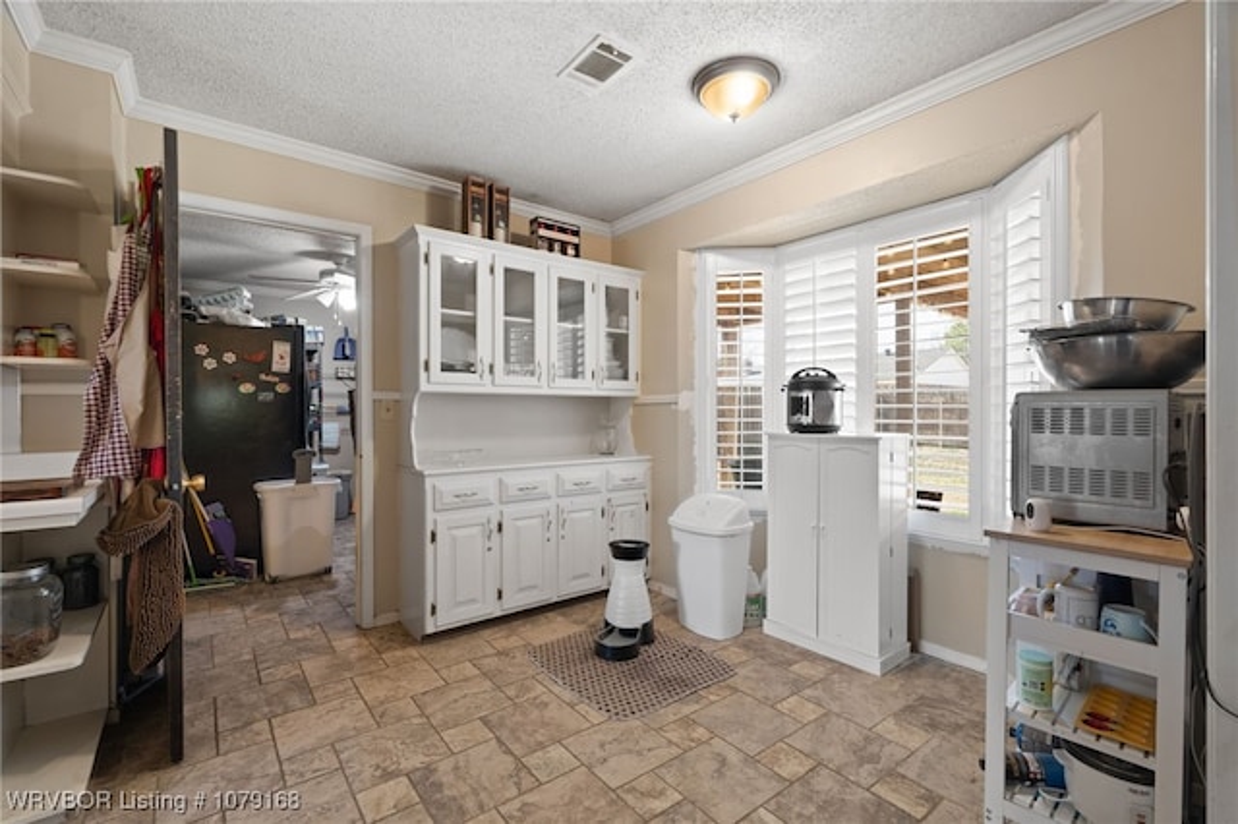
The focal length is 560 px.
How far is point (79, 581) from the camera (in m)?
2.051
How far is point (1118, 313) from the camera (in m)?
1.589
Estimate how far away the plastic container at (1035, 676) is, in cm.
162.9
